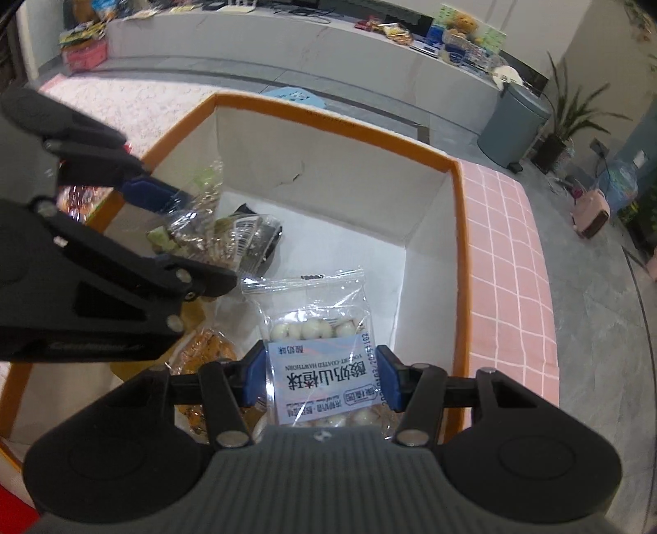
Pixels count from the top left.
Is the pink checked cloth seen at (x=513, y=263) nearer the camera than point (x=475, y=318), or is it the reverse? point (x=475, y=318)
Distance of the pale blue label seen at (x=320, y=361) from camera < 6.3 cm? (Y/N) N
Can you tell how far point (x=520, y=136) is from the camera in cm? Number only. 108.1
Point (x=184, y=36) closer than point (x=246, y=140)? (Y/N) N
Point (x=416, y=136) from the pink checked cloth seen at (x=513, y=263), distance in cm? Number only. 105.2
